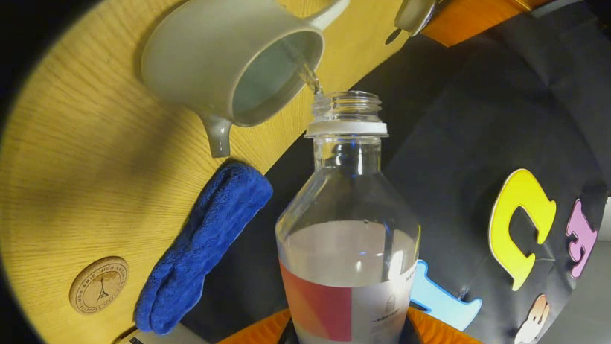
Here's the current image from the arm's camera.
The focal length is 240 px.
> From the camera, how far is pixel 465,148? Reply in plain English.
It's roughly 48.2 cm from the lens.
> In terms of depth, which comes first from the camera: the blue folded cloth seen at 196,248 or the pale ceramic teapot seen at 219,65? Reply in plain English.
The pale ceramic teapot is closer.
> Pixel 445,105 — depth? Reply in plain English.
About 48.8 cm from the camera.
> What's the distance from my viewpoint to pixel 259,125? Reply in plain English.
Its depth is about 31.7 cm.
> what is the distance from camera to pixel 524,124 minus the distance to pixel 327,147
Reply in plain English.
By about 36.8 cm.
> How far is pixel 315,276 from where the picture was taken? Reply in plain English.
Roughly 7.4 cm from the viewpoint.
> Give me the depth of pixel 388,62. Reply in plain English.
Depth: 52.8 cm.
